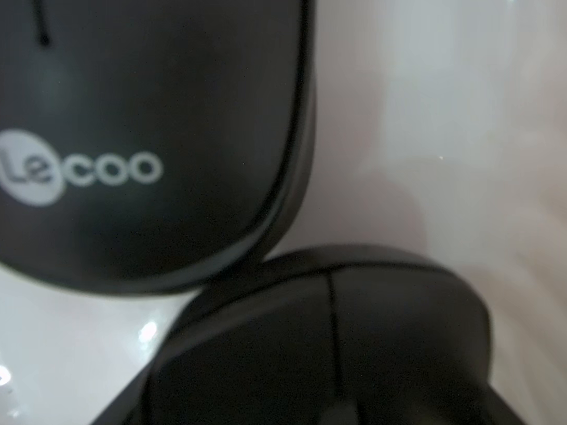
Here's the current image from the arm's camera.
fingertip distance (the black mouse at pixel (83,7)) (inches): 3.6
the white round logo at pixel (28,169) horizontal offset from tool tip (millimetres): left by 34
